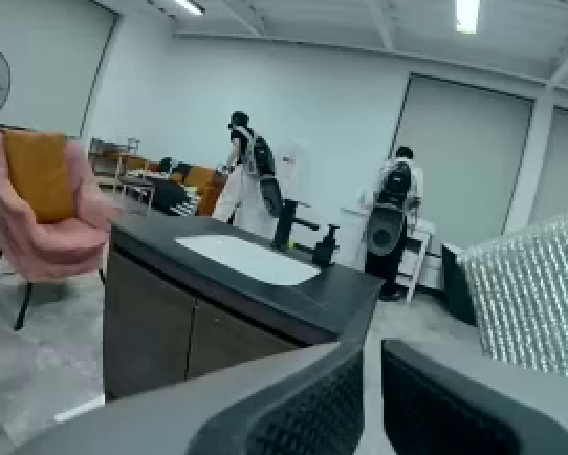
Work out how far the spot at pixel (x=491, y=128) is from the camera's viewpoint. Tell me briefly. 2.93 m or so.
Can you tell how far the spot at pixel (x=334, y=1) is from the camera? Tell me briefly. Close to 2.80 m.
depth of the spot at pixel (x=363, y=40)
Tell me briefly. 3.28 m.
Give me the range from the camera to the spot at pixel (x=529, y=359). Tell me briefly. About 0.13 m from the camera.
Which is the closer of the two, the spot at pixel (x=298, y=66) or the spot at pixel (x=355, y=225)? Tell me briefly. I'd say the spot at pixel (x=355, y=225).
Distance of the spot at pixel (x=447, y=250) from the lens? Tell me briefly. Close to 2.75 m.
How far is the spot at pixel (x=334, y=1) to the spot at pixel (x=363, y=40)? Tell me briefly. roughly 0.67 m
